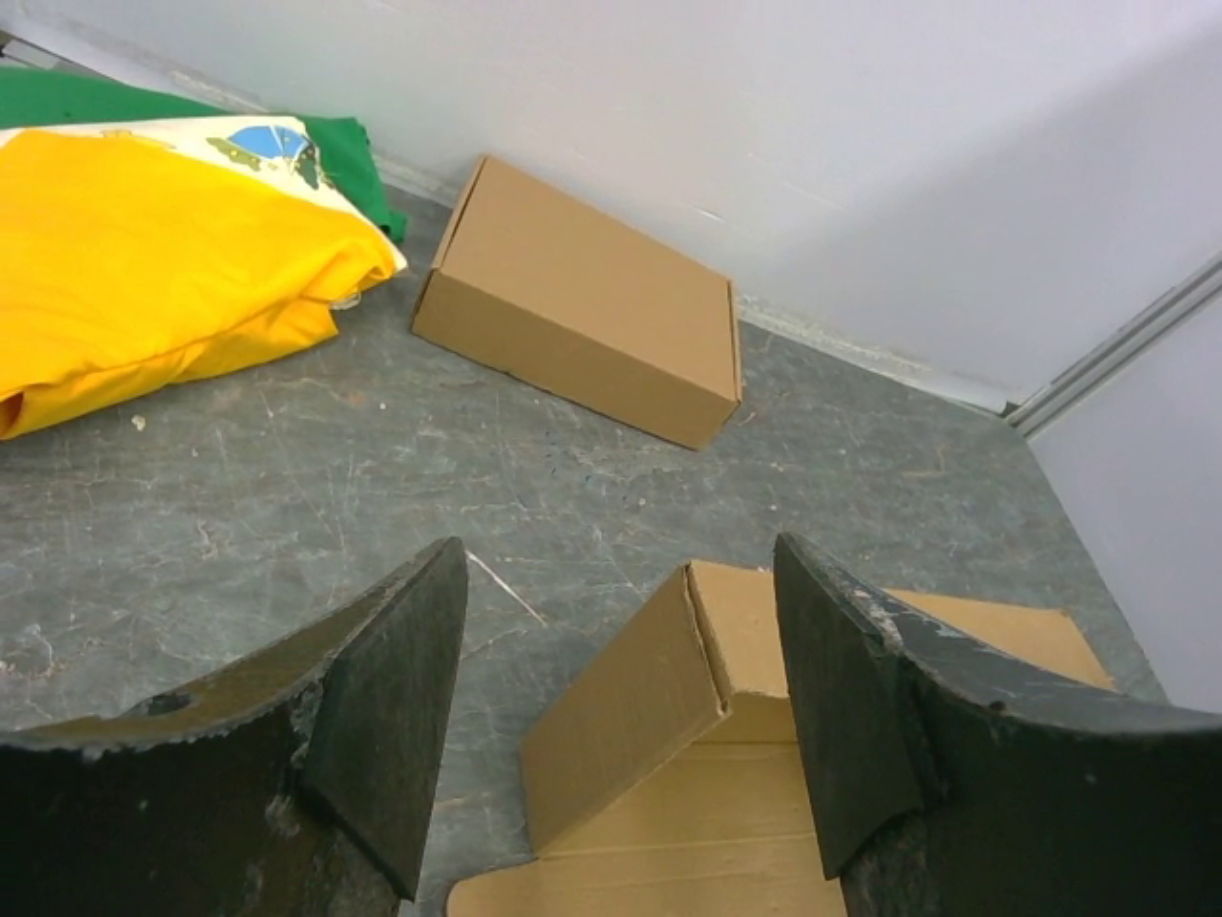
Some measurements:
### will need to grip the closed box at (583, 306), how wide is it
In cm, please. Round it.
26 centimeters

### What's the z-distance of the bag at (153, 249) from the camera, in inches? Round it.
17 inches

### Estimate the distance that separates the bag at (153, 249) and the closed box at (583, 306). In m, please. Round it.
0.29 meters

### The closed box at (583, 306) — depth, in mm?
583 millimeters

